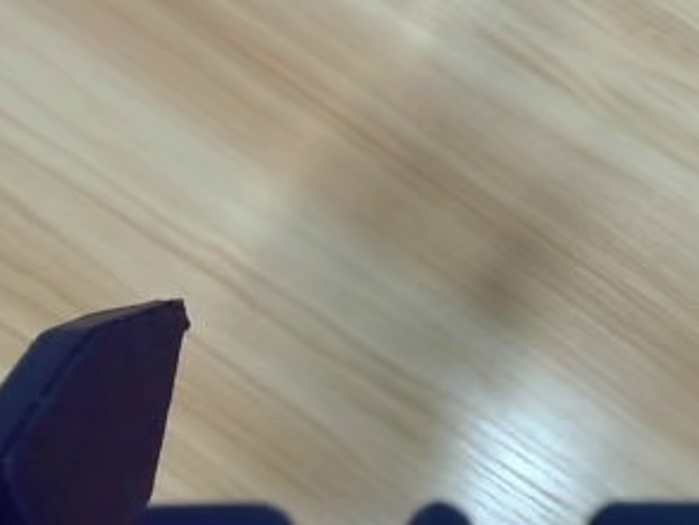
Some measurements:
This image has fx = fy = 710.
What's the range from the camera to the point at (89, 301)?
roughly 0.314 metres
What's the range from the camera to the point at (5, 141)?
roughly 0.327 metres
What's the range from the camera to the point at (318, 230)?
roughly 0.306 metres
What's the range from the camera to the point at (409, 106)?
roughly 0.309 metres
What's the range from the camera to the point at (554, 32)?
roughly 0.306 metres
